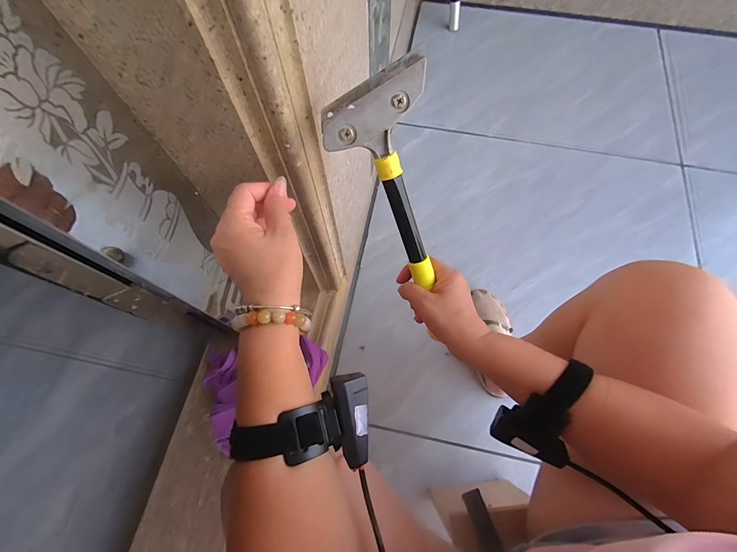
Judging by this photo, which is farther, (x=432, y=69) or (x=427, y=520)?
(x=432, y=69)

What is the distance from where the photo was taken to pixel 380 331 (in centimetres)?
76.5

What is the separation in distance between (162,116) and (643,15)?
139.3 centimetres

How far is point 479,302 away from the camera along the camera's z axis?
28.65 inches

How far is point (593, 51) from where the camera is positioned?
37.18 inches

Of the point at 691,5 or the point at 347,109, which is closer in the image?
the point at 347,109

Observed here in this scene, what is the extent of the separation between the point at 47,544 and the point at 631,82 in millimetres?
1706

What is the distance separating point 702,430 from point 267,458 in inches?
12.78

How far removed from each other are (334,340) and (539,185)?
651mm

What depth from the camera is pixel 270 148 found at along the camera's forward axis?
31.1cm

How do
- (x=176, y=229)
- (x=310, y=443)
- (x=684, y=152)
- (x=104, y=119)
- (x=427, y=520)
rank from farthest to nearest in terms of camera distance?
(x=684, y=152) > (x=427, y=520) > (x=176, y=229) > (x=104, y=119) > (x=310, y=443)

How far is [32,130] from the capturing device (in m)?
0.210

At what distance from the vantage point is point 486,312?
2.362 feet

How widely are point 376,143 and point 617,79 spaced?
105.5 centimetres

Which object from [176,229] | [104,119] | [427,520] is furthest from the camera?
[427,520]

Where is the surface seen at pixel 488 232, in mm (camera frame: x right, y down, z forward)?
(305, -111, 846)

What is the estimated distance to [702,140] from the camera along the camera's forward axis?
89.2 centimetres

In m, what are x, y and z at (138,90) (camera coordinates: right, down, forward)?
(-0.181, -0.147, 0.262)

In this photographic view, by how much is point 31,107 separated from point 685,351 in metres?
0.524

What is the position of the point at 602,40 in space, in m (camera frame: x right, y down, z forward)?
(0.672, -0.678, 0.954)

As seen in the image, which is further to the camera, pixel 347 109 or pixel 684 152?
pixel 684 152

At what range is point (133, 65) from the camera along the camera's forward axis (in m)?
0.242

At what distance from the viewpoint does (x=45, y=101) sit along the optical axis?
21.5 cm
